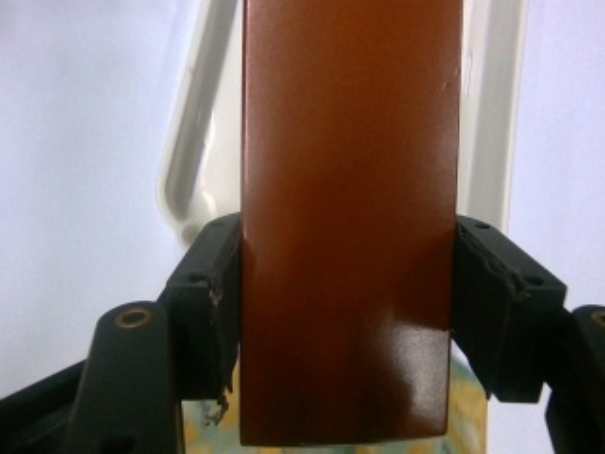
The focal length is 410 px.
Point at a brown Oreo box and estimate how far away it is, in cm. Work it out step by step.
Pixel: (352, 61)
Edge pixels: (242, 222), (453, 224)
Apparent size = √((453 - 242)² + (224 - 222)²) = 211 px
True size ≈ 4.2 cm
Distance from the camera = focal length · true size / apparent size = 410 · 4.2 / 211 = 8.2 cm
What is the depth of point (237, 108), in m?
0.254
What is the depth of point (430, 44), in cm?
8.3
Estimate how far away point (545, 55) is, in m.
0.324
